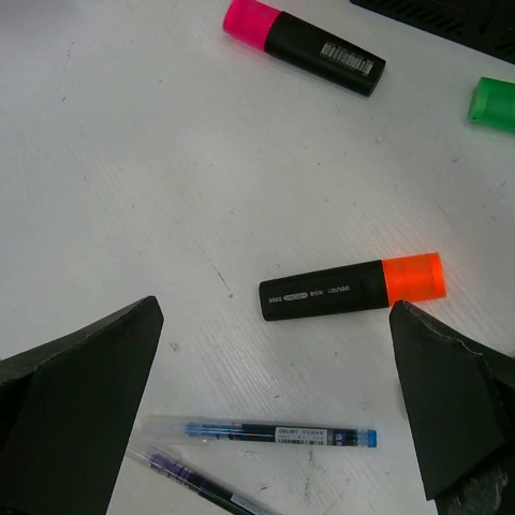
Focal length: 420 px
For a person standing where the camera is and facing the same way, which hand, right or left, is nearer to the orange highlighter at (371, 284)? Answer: right
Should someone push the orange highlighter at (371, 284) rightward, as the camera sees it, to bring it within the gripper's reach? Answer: no
